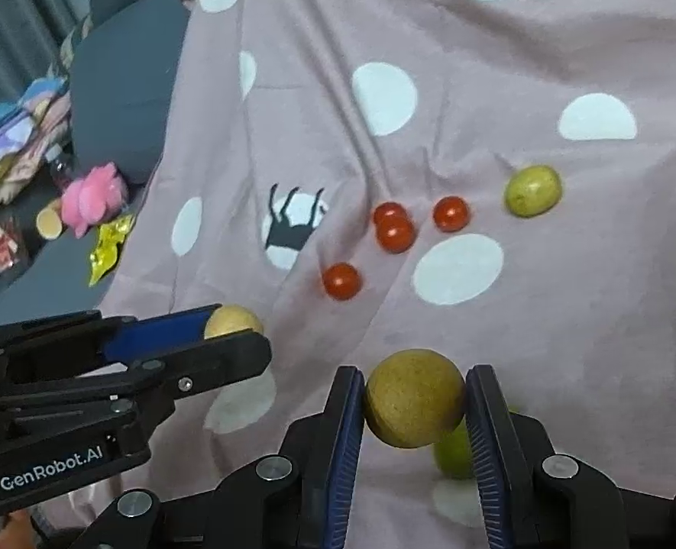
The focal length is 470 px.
distance from the point at (x=580, y=209) to the point at (x=387, y=485) in m? No need to be exact. Leave out the unit.

0.24

the depth at the point at (x=387, y=485) in m? No need to be exact. Leave out the unit.

0.21

Of the point at (x=580, y=209) and the point at (x=357, y=105), which is a longer way from the camera?

point at (x=357, y=105)

